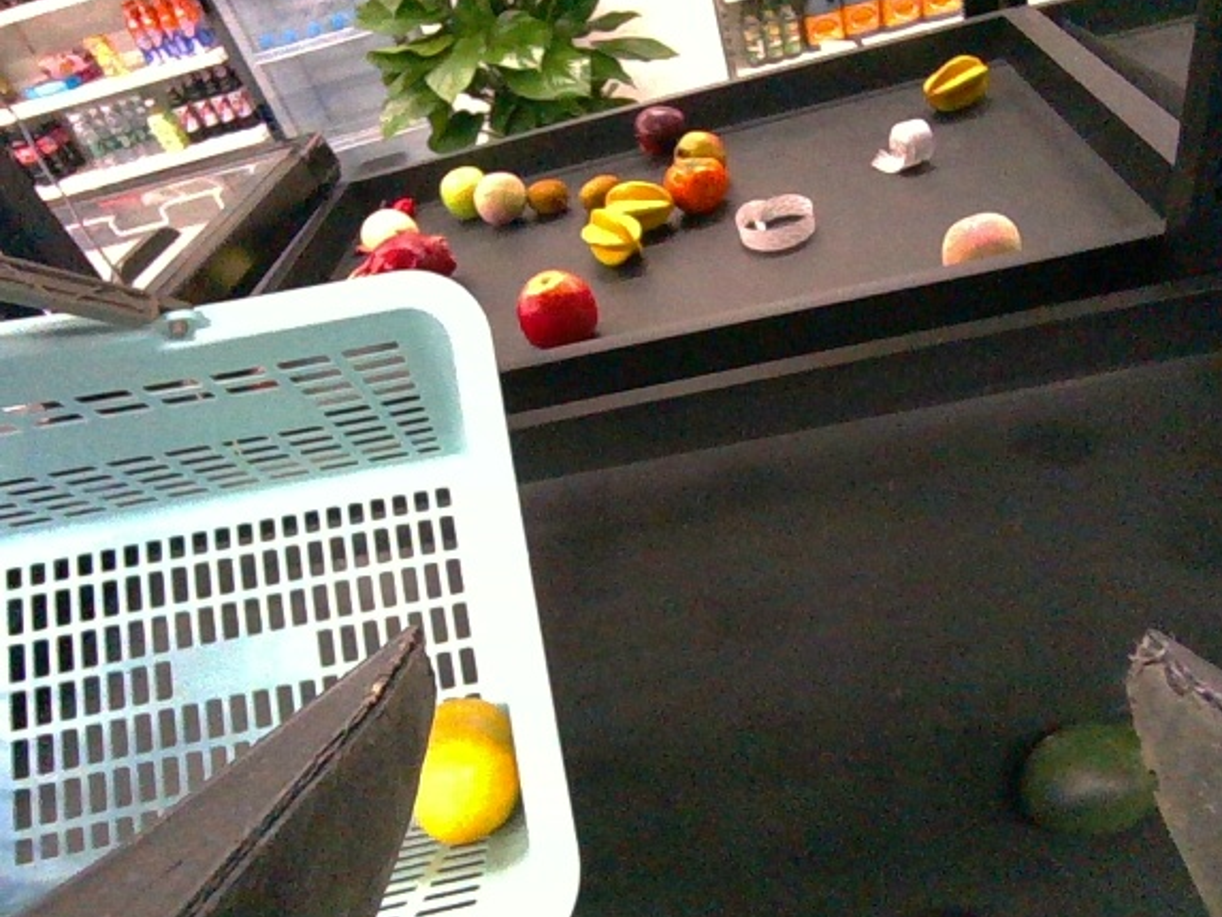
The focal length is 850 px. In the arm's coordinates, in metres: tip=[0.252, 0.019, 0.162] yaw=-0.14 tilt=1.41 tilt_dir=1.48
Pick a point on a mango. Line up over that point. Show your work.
Mango: at (470, 770)
Going straight down, the gripper lands: below the picture
Gap right in the picture ≈ -0.189 m
Gap up in the picture ≈ 0.159 m
Picture right, in the arm's axes = (cos(yaw), sin(yaw)) = (cos(-0.14), sin(-0.14)) = (0.990, -0.140)
Picture up, in the arm's axes = (-sin(yaw), cos(yaw)) = (0.140, 0.990)
Move = gap right × picture right + gap up × picture up = -0.189 × (0.990, -0.140) + 0.159 × (0.140, 0.990) = (-0.165, 0.184) m
New position = tip + move = (0.252, 0.019) + (-0.165, 0.184) = (0.087, 0.203) m
Distance to move = √((-0.165)² + 0.184²) = 0.247 m
Lined up to begin with (within 0.02 m)? 0.247 ≥ 0.02, so no
